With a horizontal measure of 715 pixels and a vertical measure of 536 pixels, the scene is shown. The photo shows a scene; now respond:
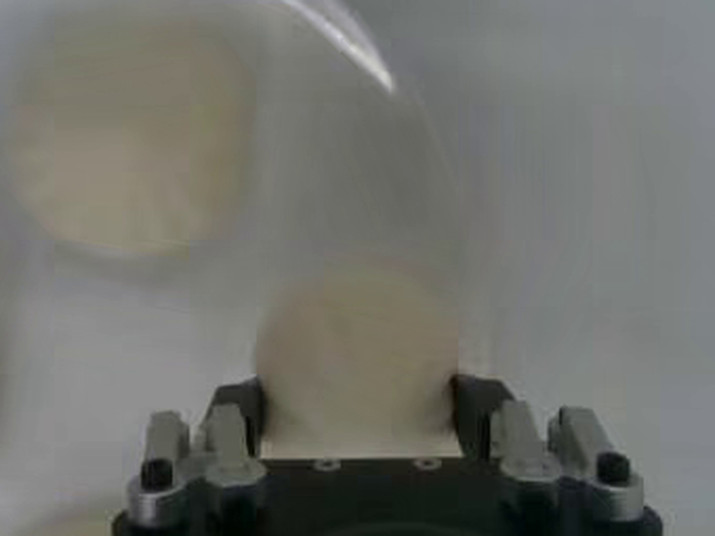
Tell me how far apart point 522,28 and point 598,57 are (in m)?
0.04

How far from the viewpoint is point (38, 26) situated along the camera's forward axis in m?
0.22

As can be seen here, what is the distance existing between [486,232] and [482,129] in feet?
0.13

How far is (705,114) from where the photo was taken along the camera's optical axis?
30.8 centimetres

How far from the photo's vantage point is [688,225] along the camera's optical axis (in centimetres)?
30.9

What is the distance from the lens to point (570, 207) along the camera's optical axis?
0.29m

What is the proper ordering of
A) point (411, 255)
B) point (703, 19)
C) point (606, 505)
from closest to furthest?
point (606, 505), point (411, 255), point (703, 19)

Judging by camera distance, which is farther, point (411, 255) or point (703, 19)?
point (703, 19)

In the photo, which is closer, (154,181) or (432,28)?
(154,181)

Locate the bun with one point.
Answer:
(356, 347)

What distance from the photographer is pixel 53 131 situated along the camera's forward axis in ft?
0.72

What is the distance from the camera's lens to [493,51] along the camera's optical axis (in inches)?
10.85

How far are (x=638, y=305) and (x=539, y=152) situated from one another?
3.19 inches

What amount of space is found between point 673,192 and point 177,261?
0.21 meters

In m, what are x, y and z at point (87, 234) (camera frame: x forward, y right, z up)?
(0.228, -0.091, 0.011)

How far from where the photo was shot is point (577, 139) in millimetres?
289

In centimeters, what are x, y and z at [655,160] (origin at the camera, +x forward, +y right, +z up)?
(30.1, 12.8, 4.6)

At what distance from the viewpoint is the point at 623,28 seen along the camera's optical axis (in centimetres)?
29.3
